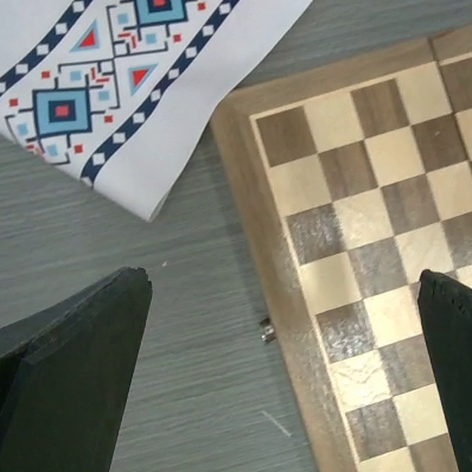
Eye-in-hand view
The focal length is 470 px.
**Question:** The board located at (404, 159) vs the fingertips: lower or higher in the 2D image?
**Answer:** higher

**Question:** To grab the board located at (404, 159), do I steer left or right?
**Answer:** right

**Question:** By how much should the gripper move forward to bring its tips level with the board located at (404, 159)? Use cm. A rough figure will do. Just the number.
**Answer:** 13

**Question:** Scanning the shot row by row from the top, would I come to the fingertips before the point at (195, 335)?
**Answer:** yes

